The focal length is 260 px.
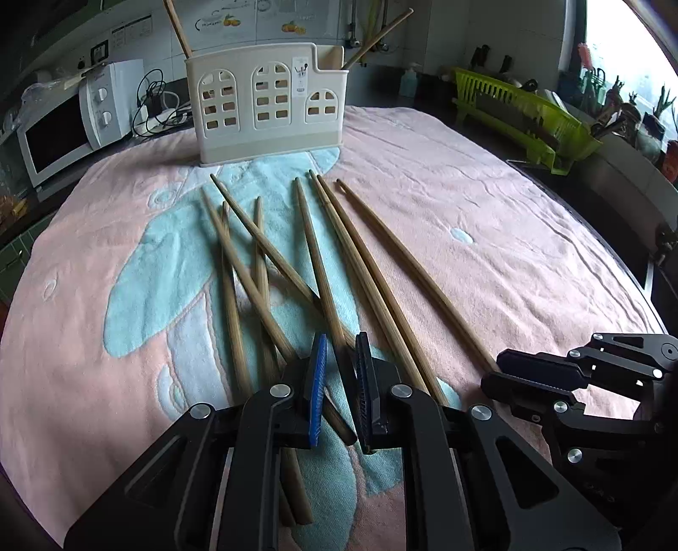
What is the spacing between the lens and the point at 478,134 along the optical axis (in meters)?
0.578

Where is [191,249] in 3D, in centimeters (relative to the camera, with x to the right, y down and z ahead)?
(-11.6, -1.9, 17.7)

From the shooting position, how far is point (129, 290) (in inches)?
5.68

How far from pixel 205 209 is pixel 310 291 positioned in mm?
139

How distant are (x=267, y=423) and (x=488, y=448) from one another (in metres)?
0.059

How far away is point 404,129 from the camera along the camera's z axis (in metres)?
0.414

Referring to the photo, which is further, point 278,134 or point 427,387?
point 278,134

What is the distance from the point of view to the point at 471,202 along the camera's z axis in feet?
0.830

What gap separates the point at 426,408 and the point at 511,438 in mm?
28

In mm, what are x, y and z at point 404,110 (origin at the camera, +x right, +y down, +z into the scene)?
(150, -394, 530)

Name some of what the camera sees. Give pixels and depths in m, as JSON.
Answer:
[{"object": "utensil holder", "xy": [266, 112], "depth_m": 0.254}]

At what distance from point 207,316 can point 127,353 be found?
0.062m

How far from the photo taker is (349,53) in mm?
806

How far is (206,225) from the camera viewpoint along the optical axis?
0.196 metres

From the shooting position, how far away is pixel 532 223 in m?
0.247

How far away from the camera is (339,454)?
0.327 feet

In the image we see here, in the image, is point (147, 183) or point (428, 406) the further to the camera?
point (147, 183)

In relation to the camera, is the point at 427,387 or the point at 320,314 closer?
the point at 427,387
